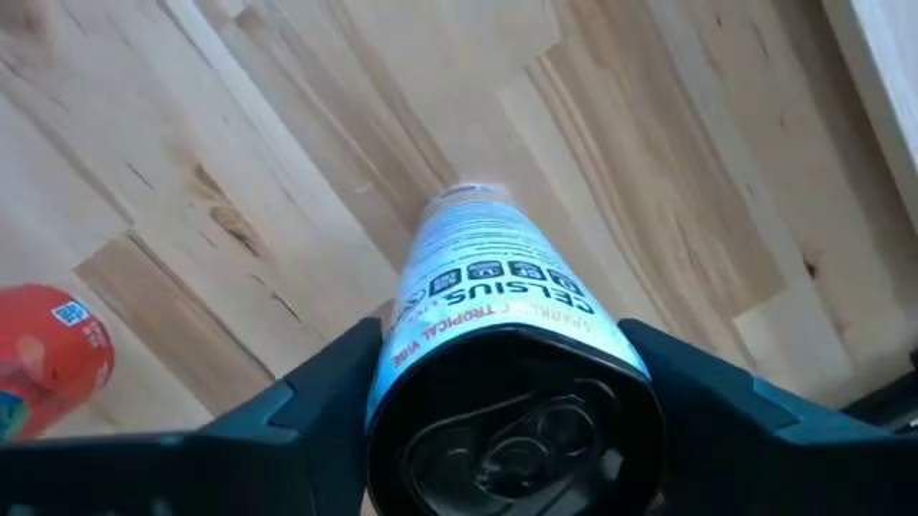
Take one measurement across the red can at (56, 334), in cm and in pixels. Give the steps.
Real span ≈ 6.2 cm
Edges: (56, 288), (56, 419)
Span in pixels = 419 − 288 = 131 px
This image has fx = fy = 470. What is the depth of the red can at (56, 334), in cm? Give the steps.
Distance from the camera = focal length × real span ÷ span in pixels = 470 × 6.2 ÷ 131 = 22.2 cm
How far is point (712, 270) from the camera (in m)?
0.24
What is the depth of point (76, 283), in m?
0.23
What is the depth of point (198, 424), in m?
0.26
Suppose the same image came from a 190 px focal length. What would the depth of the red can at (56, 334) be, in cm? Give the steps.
Distance from the camera = focal length × real span ÷ span in pixels = 190 × 6.2 ÷ 131 = 9.0 cm
